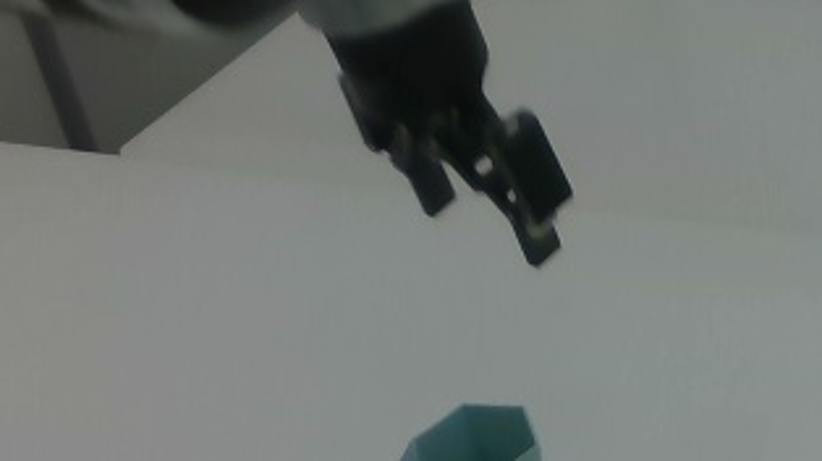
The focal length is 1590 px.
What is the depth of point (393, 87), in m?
0.792
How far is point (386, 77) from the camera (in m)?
0.787
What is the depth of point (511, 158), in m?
0.800
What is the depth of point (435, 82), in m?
0.794
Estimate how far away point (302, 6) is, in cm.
76.9
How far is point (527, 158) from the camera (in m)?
0.809
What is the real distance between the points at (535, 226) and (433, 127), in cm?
7.6
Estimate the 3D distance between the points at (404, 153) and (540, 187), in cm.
9.2
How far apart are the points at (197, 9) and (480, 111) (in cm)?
19.6
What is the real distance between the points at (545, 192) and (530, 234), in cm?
3.7
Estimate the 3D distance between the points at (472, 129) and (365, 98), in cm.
5.6
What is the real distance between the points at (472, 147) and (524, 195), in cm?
4.0
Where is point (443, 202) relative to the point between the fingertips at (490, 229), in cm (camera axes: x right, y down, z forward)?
-2.9, -1.7, 2.7
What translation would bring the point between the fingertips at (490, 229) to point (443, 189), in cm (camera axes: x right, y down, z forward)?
-2.9, -2.4, 2.3
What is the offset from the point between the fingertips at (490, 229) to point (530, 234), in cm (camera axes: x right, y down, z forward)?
2.5, 0.5, -5.0
